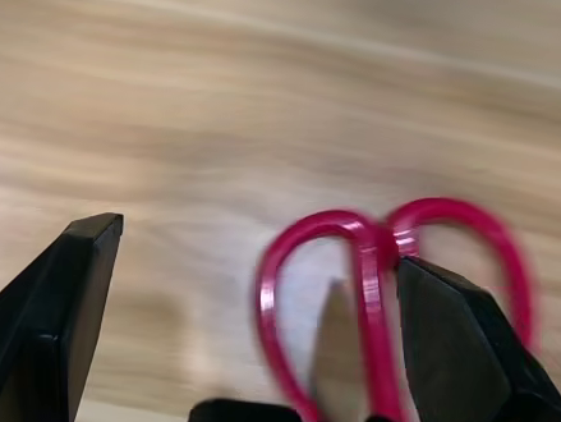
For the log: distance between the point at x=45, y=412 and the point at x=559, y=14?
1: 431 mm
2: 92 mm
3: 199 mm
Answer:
3
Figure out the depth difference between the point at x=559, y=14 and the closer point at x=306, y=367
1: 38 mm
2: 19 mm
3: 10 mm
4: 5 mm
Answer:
1
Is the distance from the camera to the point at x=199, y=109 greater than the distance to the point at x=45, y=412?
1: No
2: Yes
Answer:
2
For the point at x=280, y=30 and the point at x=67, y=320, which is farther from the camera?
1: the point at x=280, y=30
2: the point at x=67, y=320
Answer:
1
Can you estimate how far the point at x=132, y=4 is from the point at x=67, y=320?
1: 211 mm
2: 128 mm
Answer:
2
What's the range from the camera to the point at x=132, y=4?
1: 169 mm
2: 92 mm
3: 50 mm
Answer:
1
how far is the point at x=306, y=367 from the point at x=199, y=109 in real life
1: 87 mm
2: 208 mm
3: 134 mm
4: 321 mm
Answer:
1
